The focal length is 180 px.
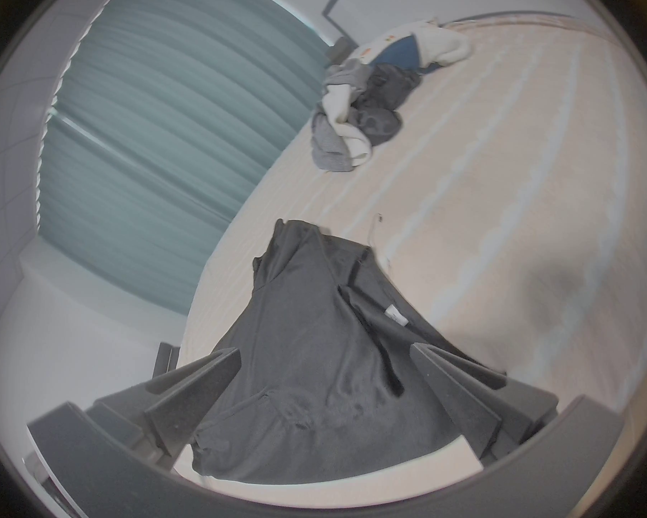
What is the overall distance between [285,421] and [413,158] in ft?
1.160

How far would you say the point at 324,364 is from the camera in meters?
0.167

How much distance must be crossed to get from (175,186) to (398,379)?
185.0 cm

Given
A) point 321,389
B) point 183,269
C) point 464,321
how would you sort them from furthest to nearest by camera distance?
point 183,269
point 321,389
point 464,321

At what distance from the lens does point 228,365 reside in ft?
0.261

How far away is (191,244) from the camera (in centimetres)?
159.8

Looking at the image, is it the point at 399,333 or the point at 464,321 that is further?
the point at 399,333

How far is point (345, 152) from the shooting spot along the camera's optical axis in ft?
0.963

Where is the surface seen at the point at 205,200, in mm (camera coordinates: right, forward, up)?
(-1026, 1394, 503)

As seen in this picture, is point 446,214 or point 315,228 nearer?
point 446,214

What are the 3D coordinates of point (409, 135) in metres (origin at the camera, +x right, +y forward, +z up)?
(0.133, 0.237, 0.189)

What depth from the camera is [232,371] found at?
0.083 meters

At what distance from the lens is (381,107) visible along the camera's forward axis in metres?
0.282

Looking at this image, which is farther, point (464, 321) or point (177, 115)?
point (177, 115)

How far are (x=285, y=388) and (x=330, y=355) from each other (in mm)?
79

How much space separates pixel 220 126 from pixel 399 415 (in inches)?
66.18

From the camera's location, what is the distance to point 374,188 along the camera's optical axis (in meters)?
0.245

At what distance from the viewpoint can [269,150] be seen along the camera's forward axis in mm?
1308

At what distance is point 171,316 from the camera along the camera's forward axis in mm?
1986

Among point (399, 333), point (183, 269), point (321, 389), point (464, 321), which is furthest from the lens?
point (183, 269)

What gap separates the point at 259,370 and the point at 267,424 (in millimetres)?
82

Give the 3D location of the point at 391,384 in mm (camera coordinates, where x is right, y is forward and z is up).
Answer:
(51, 118, -93)

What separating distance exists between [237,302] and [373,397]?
1.324 ft
